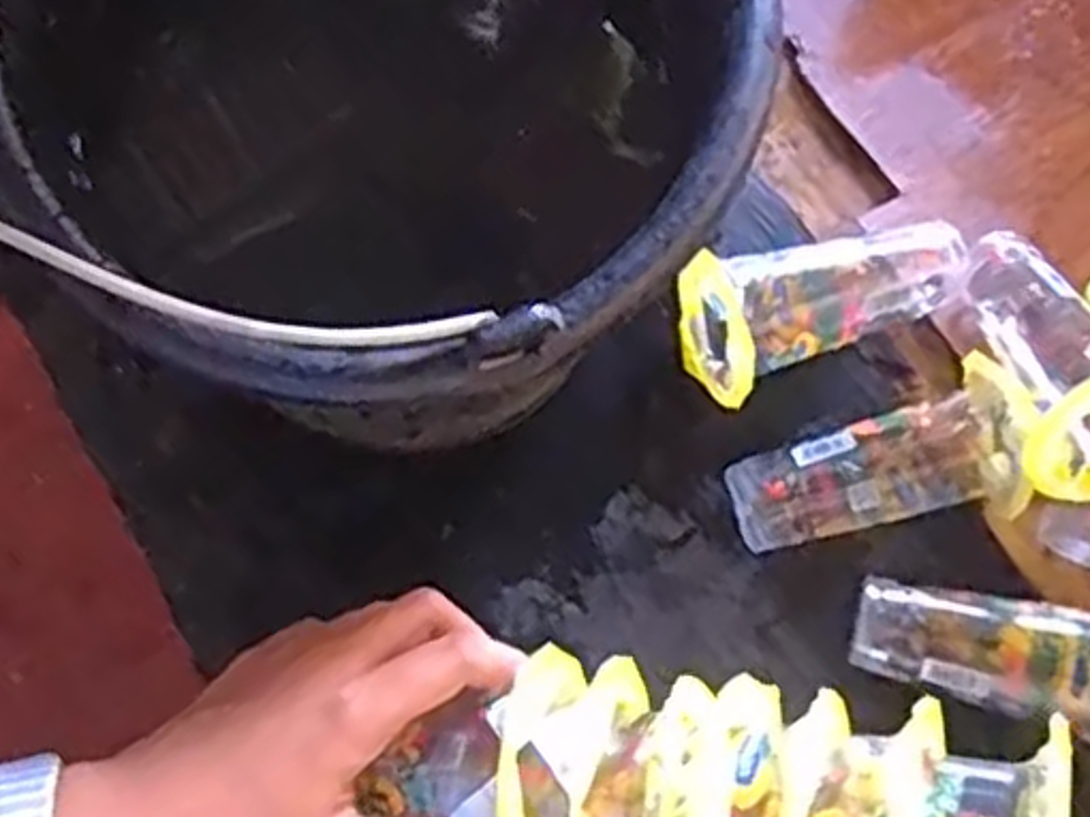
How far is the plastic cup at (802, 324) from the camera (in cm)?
58.4
